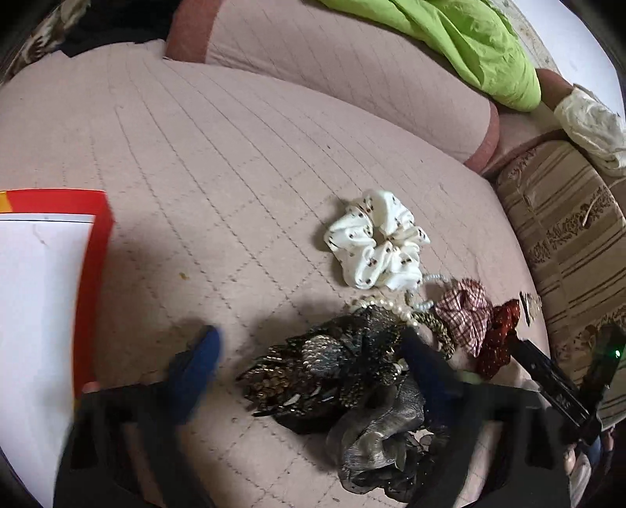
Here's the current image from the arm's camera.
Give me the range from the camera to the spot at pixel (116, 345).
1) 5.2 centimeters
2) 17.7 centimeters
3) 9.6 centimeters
3
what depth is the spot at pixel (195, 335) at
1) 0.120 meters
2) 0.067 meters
1
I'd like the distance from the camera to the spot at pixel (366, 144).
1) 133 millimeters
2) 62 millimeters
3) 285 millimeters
3
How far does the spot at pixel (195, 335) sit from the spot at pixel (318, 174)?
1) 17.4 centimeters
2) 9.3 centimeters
1
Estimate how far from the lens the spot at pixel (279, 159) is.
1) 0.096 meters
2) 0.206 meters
2
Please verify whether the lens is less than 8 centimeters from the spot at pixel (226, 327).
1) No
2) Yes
1
